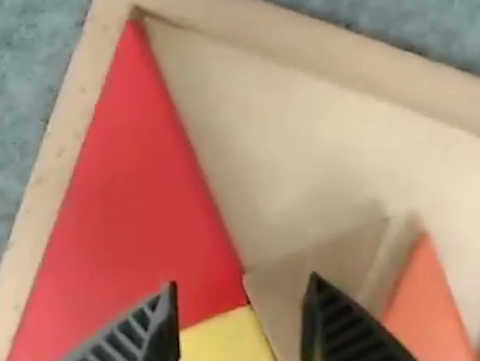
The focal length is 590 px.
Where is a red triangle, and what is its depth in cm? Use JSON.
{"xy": [138, 223], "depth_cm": 13.4}
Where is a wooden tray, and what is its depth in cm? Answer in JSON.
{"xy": [316, 121], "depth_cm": 13.2}
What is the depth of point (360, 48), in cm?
12.3
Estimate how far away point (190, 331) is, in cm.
13.3
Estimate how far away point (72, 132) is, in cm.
13.6
